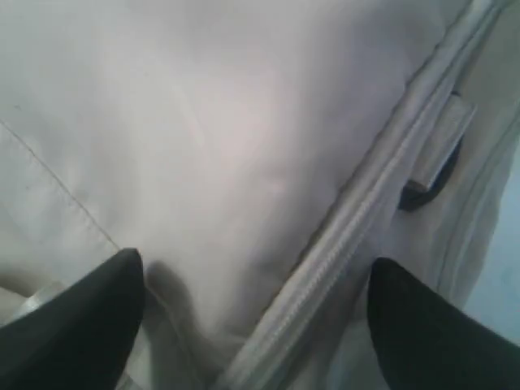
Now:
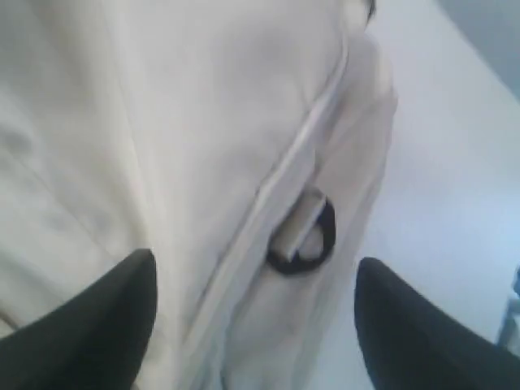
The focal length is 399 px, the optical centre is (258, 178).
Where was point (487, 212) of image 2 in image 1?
out of view
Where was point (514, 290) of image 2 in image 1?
out of view
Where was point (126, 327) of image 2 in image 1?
on the gripper
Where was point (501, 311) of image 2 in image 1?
out of view
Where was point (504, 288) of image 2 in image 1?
out of view
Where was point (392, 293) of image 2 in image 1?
on the gripper
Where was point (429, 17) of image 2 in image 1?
out of view
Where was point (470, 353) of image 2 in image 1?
on the gripper
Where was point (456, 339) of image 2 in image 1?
on the gripper
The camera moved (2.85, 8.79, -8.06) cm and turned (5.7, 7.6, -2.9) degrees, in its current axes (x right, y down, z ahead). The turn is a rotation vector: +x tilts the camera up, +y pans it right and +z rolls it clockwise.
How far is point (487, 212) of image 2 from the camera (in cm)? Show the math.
Same point in image 1: out of view, so can't triangulate
Depth ≈ 52.5 cm
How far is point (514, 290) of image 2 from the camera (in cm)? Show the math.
Same point in image 1: out of view, so can't triangulate
Depth ≈ 52.8 cm
